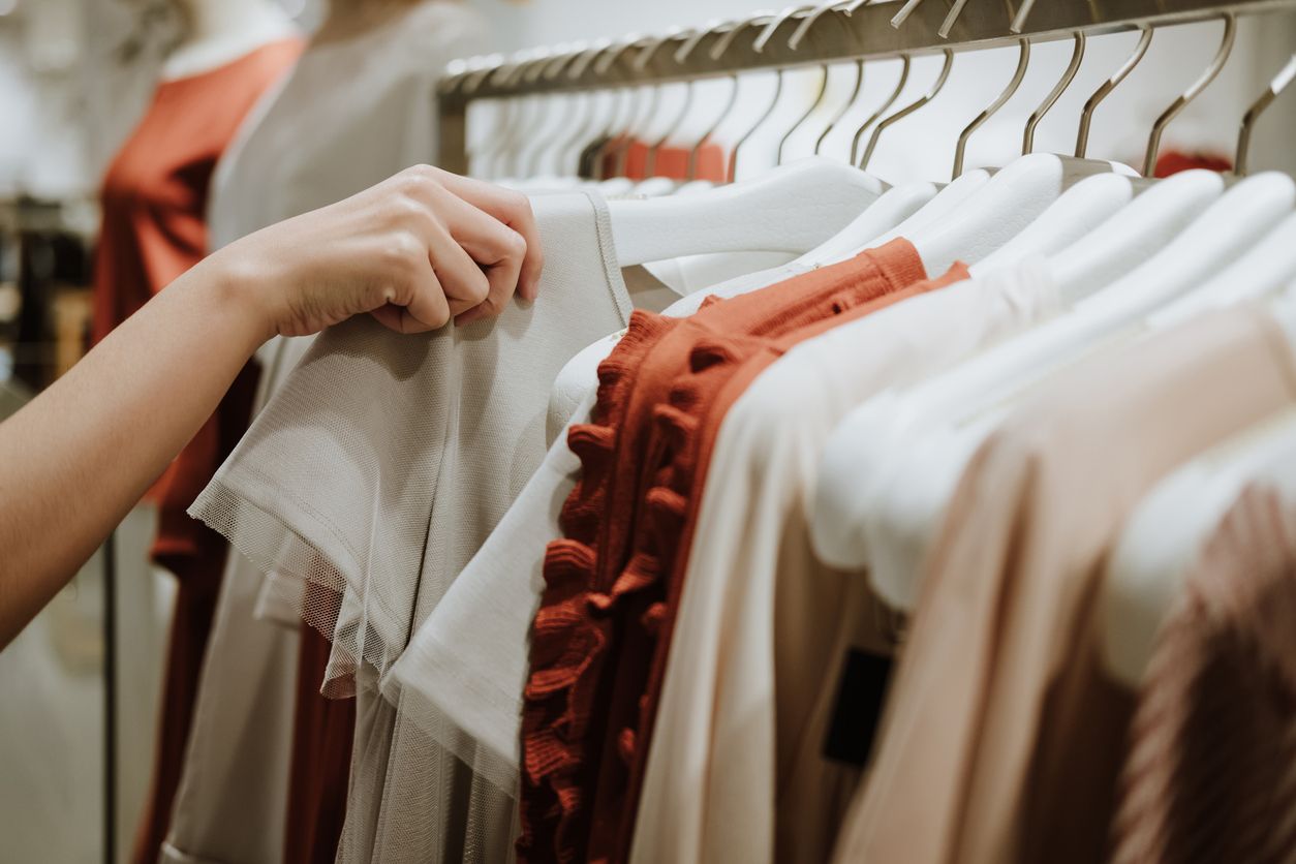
Q: The hanger hook @ (1190, 93) is how far from the camera? Give it in centimeters. Tell me briefly.
A: Approximately 64.9 centimetres.
